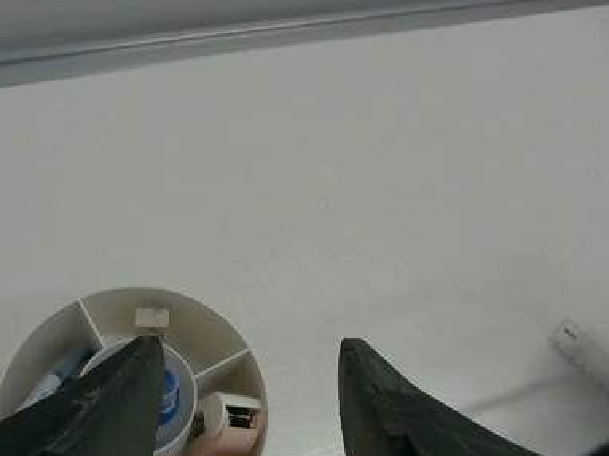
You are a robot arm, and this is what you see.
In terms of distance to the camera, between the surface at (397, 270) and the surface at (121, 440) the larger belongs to the surface at (397, 270).
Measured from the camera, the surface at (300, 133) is 0.575 m away.
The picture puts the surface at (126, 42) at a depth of 0.605 m.
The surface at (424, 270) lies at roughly 0.528 m from the camera.
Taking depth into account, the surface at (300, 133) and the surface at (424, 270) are 0.167 m apart.
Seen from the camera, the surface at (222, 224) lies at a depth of 0.505 m.
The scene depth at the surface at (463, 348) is 0.497 m.
